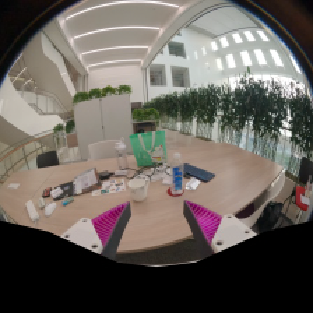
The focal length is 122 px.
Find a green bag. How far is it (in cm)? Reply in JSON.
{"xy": [148, 148], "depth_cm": 92.6}
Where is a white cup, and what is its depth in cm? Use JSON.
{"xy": [139, 189], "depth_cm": 53.5}
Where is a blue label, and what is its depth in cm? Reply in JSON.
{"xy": [177, 179], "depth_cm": 56.4}
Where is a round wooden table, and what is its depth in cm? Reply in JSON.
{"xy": [223, 179], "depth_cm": 69.0}
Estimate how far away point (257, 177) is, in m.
0.638
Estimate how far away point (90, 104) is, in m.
2.594
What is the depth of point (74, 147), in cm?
285.9
